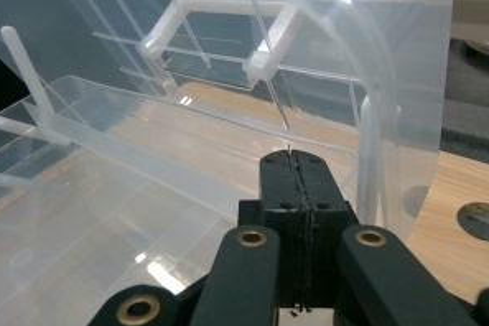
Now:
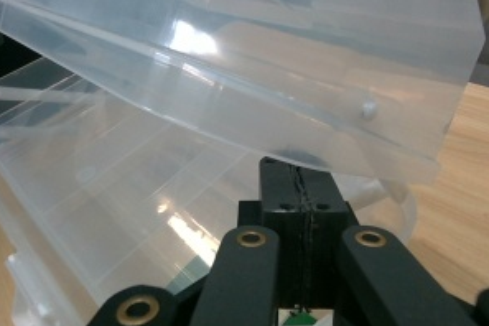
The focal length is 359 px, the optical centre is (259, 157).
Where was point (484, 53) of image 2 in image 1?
[444, 88]
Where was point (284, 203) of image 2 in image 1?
on the gripper
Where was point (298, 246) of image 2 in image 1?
on the gripper
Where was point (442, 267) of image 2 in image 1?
out of view
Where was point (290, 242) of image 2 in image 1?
on the gripper
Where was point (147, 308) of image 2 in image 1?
on the gripper
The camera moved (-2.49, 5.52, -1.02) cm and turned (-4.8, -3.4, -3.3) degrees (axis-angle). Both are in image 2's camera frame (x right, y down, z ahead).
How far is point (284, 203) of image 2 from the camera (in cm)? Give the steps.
Match in image 1: it moves with the camera, so can't triangulate
Depth ~ 8.5 cm
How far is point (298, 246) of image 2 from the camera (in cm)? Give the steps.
Match in image 1: it moves with the camera, so can't triangulate
Depth ~ 8.2 cm
